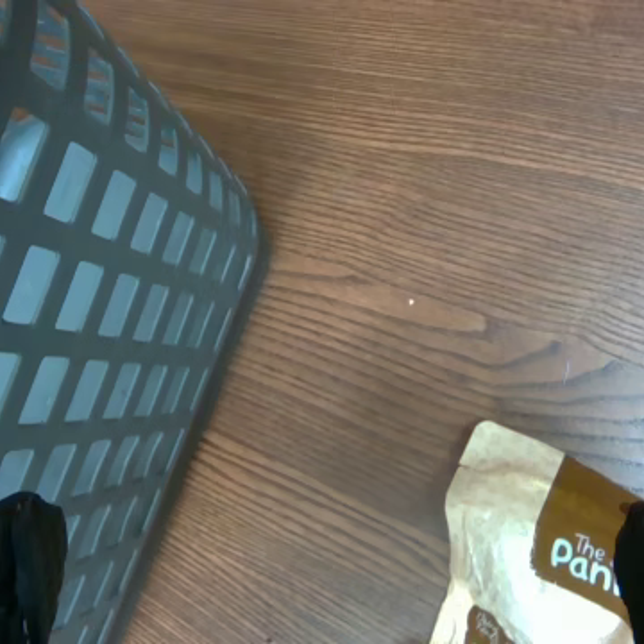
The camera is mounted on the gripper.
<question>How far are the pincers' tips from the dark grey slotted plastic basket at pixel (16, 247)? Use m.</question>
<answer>I'd put it at 0.14 meters.</answer>
